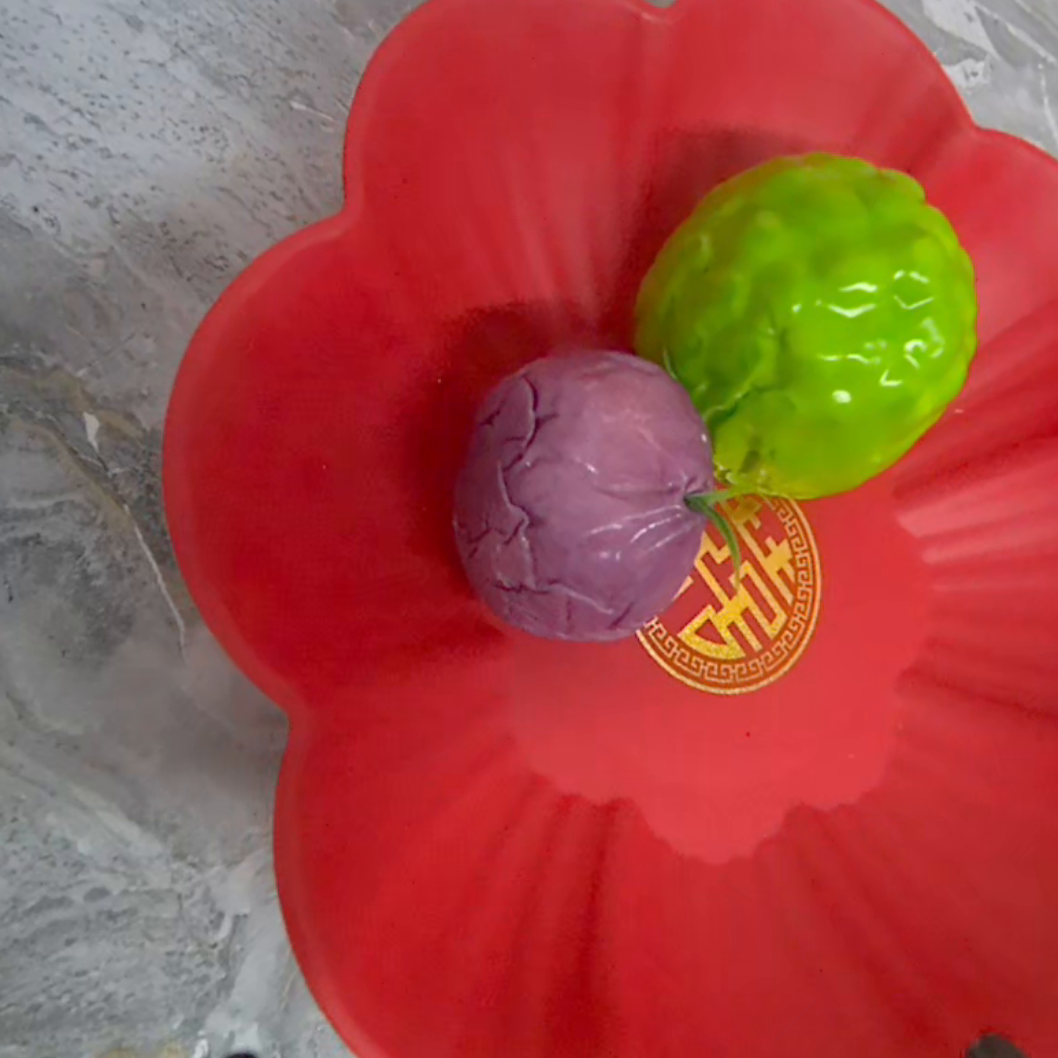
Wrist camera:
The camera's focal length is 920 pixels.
With a single light equally far from each, which of the red petalled fruit bowl at x=682, y=878 or the wrinkled purple round fruit at x=590, y=456 would shade a bigger patch of the surface behind it?
the red petalled fruit bowl
If both were equally far from the lens, would the red petalled fruit bowl at x=682, y=878 block less of the view behind it than the wrinkled purple round fruit at x=590, y=456?
no
If this photo were flipped horizontally, which side would the bumpy green ball be on, right or left?
left
Suppose a toss meant for the bumpy green ball hit the wrinkled purple round fruit at x=590, y=456 instead. Did it go wide to the left or right of the target, as seen by the camera?
left
